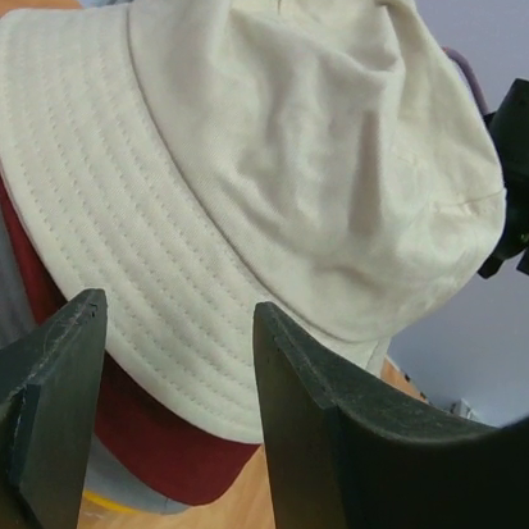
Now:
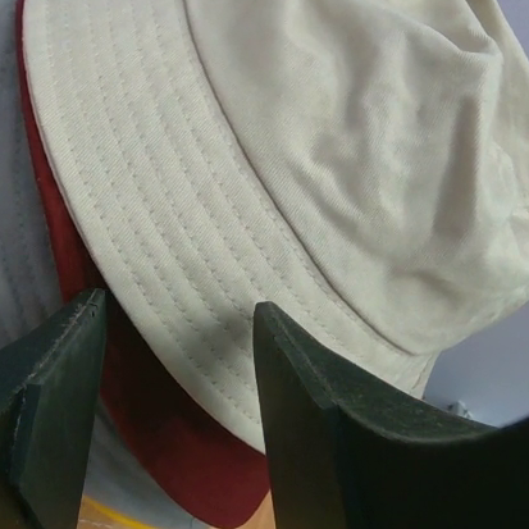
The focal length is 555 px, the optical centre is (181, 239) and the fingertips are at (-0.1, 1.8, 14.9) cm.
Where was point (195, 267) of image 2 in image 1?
[135, 269]
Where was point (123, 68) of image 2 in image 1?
[70, 99]
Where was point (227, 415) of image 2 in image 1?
[183, 407]
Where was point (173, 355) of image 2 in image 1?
[122, 349]
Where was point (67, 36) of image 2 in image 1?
[21, 74]
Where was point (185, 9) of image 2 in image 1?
[128, 42]
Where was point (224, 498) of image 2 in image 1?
[191, 479]
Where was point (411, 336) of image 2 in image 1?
[341, 324]
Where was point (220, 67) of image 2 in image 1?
[157, 93]
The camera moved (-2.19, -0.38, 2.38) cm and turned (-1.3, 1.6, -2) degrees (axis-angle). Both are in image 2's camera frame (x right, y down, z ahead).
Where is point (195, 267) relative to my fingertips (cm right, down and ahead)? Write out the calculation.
Same point in image 1: (135, 269)
Lens distortion: small
Without the rotation = (135, 269) rotated by (1.3, -1.6, 2) degrees = (119, 255)
Shift in x = 119 - 195 = -76 px
Pixels from centre = 119 - 181 = -62 px
Depth = (focal length * move right - pixels from centre * move ahead) / shift = (555 * (-2.19) - (-62) * 2.38) / (-76) = (-1215.45 - (-147.56)) / (-76) = -1067.89 / (-76) = 14.1 cm
Right of the camera = (x - centre x) * depth / focal length = (195 - 181) * 14.1 / 555 = 0.4 cm
Down from the camera = (y - centre y) * depth / focal length = (267 - 239) * 14.1 / 555 = 0.7 cm
Offset = (right, down, depth) - fingertips = (0.4, 0.7, 14.1) - (-0.1, 1.8, 14.9) = (0.5, -1.1, -0.8) cm
Would closing now pinch that exact spot? maybe
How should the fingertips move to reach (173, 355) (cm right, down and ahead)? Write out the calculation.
Same point in image 1: (122, 349)
Lens distortion: small
Without the rotation = (122, 349) rotated by (1.3, -1.6, 2) degrees = (103, 334)
Shift in x = 103 - 173 = -70 px
Pixels from centre = 103 - 181 = -78 px
Depth = (focal length * move right - pixels from centre * move ahead) / shift = (555 * (-2.19) - (-78) * 2.38) / (-70) = (-1215.45 - (-185.64)) / (-70) = -1029.81 / (-70) = 14.7 cm
Right of the camera = (x - centre x) * depth / focal length = (173 - 181) * 14.7 / 555 = -0.2 cm
Down from the camera = (y - centre y) * depth / focal length = (355 - 239) * 14.7 / 555 = 3.1 cm
Offset = (right, down, depth) - fingertips = (-0.2, 3.1, 14.7) - (-0.1, 1.8, 14.9) = (-0.1, 1.3, -0.2) cm
Would closing now pinch that exact spot? yes
